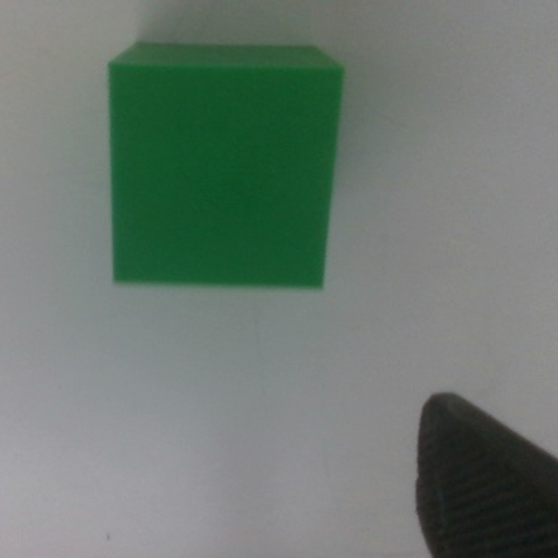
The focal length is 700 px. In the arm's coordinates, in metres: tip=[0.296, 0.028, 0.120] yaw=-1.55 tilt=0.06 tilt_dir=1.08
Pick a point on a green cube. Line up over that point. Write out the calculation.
Green cube: at (223, 168)
Going straight down, the gripper lands at: (219, 261)
Gap right in the image ~ 0.002 m
Gap up in the image ~ 0.039 m
Image right, in the arm's axes = (cos(yaw), sin(yaw)) = (cos(-1.55), sin(-1.55)) = (0.021, -1.000)
Image up, in the arm's axes = (-sin(yaw), cos(yaw)) = (1.000, 0.021)
Move = gap right * image right + gap up * image up = 0.002 * (0.021, -1.000) + 0.039 * (1.000, 0.021) = (0.039, -0.001) m
Target = tip + move = (0.296, 0.028) + (0.039, -0.001) = (0.335, 0.027) m
Distance to move = sqrt(0.039**2 + (-0.001)**2) = 0.039 m
Lined up already (within 0.02 m)? 0.039 >= 0.02, so no
